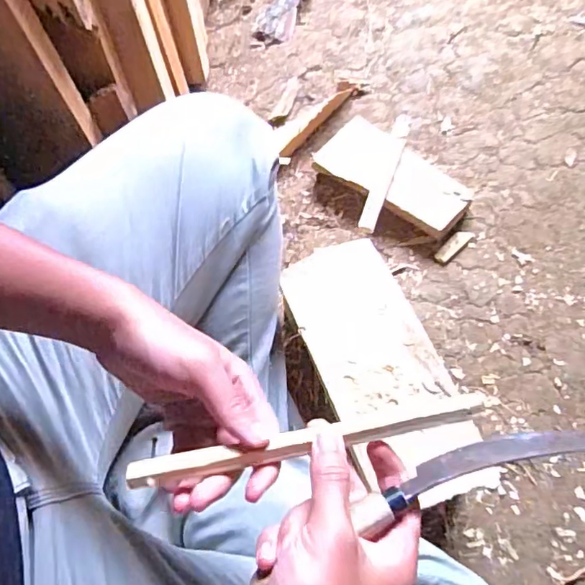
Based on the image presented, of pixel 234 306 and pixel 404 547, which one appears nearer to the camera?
pixel 404 547

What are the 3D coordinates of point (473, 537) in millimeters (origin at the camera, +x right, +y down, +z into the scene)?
(200, 270, 603)

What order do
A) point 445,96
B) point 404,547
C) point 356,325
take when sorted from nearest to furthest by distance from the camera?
point 404,547
point 356,325
point 445,96

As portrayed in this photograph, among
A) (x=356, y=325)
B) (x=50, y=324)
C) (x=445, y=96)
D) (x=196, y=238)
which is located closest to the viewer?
(x=50, y=324)

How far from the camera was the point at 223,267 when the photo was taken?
20.49 inches

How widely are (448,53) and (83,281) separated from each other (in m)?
0.70

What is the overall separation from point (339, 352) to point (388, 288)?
0.09m

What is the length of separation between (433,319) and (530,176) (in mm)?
253

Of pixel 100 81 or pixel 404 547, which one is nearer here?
pixel 404 547

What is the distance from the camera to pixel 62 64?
542mm

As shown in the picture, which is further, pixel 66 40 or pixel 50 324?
pixel 66 40

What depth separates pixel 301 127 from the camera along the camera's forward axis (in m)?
0.76

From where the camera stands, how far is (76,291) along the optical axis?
1.112 ft

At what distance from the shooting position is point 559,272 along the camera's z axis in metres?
0.71

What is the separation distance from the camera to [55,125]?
1.897 feet

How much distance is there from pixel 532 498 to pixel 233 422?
1.481ft

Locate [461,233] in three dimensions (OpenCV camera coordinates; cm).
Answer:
(22.4, -7.8, 72.3)

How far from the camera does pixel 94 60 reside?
22.10 inches

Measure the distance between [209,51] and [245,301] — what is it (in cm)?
49.4

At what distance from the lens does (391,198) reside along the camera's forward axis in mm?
706

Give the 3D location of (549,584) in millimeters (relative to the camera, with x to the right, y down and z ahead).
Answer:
(274, 311, 581)

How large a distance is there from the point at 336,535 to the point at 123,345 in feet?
0.54

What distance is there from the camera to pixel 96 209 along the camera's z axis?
1.566 feet
